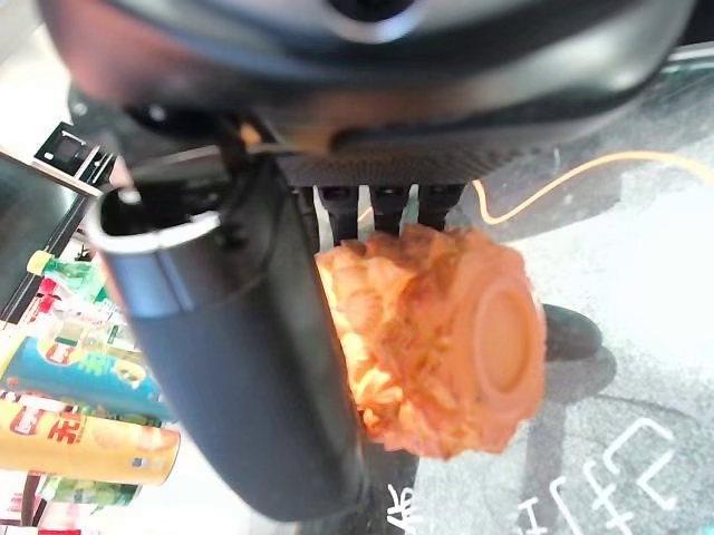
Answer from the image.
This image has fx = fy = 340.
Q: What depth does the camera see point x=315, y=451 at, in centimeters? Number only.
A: 7.6
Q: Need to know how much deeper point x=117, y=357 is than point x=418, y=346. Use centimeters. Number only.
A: 28.4
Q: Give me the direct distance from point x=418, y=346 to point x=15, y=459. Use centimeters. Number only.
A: 39.7
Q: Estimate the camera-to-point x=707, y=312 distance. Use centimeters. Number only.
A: 12.8
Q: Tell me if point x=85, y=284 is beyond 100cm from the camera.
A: No.
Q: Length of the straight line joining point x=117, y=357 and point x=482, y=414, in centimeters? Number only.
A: 42.6
